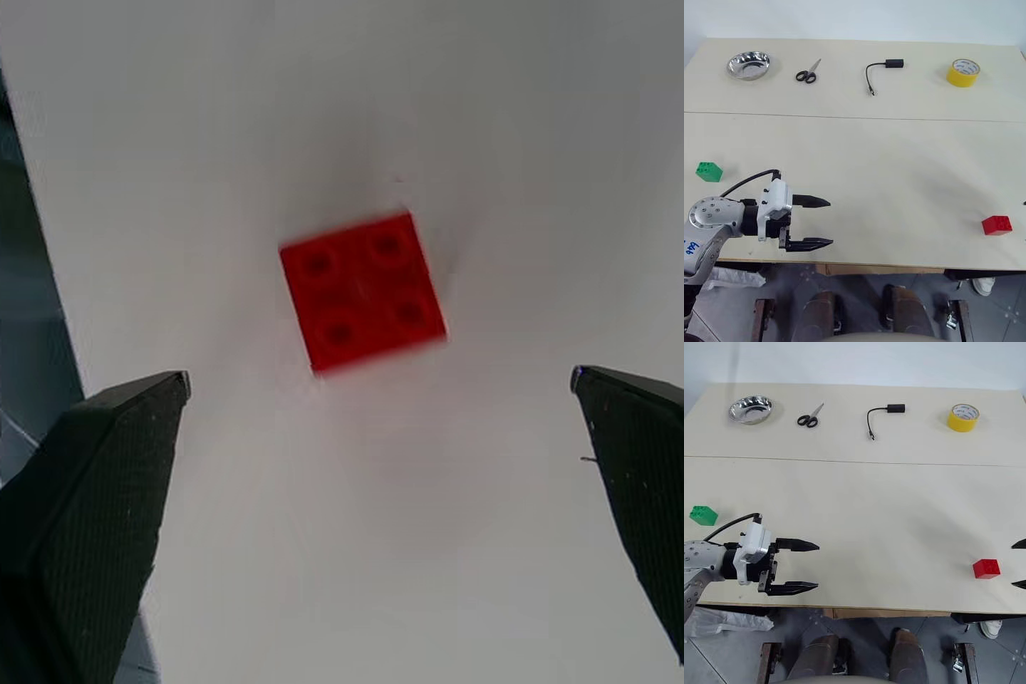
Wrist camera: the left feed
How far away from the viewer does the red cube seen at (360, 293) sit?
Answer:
It's 12.6 centimeters away.
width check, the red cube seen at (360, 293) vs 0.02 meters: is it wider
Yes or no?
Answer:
yes
